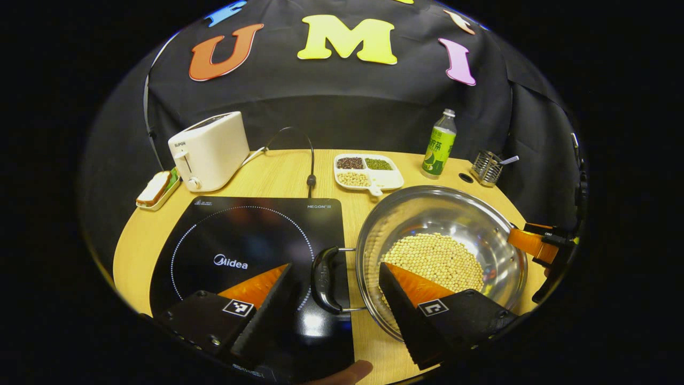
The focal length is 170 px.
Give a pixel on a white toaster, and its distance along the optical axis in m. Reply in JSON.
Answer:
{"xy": [209, 150], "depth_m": 0.255}

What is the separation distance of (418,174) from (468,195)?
0.194m

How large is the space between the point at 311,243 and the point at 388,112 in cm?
52.2

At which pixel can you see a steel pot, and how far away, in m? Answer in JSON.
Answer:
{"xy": [443, 212], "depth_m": 0.238}

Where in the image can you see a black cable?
(311, 181)

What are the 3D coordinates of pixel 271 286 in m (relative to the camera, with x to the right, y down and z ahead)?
(-0.050, 0.075, 0.100)

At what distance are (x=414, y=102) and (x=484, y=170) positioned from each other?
342 mm

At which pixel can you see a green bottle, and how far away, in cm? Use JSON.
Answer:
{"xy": [438, 145], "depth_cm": 32.8}

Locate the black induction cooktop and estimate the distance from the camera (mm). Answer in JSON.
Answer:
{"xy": [240, 235], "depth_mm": 179}

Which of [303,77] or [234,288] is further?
[303,77]

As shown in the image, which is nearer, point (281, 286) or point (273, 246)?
point (281, 286)

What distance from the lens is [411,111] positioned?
0.489 metres

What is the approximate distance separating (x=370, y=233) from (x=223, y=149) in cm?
35.8

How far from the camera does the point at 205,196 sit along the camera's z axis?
232 millimetres

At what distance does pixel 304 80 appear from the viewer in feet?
1.398

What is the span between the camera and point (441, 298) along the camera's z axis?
70 millimetres

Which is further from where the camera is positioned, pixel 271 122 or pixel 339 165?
pixel 271 122

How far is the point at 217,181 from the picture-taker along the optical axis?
0.974ft

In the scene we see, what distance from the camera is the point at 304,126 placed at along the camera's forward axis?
524mm

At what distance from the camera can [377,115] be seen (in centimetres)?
49.8

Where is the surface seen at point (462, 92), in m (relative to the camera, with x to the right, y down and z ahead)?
(0.479, -0.458, 0.419)

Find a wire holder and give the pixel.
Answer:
(486, 167)

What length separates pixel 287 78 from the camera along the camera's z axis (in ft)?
1.355
